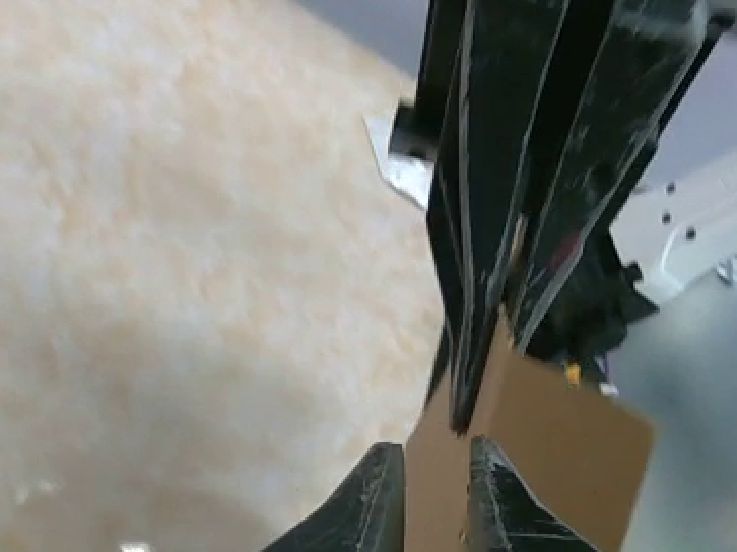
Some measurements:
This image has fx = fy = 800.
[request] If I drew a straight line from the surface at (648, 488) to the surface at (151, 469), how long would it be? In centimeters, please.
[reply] 40.7
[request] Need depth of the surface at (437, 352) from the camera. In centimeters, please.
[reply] 60.6
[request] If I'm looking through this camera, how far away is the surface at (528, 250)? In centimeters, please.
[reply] 20.8
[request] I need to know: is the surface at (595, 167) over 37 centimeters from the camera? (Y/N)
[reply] N.
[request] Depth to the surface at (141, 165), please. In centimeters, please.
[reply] 56.4
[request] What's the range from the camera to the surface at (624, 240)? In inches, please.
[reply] 20.4
